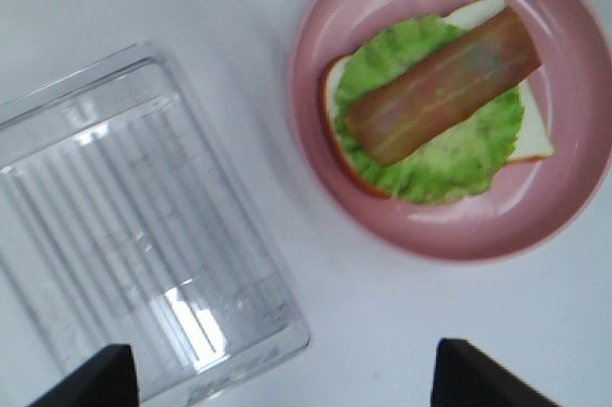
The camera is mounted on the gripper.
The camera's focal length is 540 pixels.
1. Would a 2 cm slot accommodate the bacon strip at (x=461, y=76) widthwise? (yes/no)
No
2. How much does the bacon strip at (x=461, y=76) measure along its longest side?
12.3 cm
